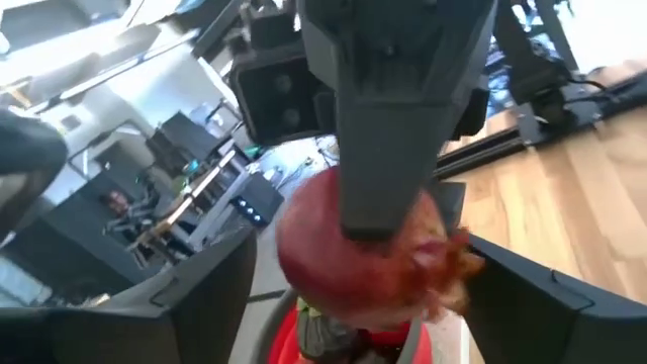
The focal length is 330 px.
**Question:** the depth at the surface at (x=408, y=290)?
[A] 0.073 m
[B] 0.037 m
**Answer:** A

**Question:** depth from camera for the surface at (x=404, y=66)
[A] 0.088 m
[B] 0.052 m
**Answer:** A

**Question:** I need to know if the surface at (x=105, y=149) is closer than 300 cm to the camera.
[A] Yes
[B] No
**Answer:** B

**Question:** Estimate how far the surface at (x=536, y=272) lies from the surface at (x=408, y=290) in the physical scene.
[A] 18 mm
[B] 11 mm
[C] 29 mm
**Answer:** C

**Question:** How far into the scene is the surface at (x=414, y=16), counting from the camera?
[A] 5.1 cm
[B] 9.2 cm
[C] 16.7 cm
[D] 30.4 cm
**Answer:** B

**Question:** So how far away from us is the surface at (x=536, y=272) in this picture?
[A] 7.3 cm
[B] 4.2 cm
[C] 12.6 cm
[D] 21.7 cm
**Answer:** A

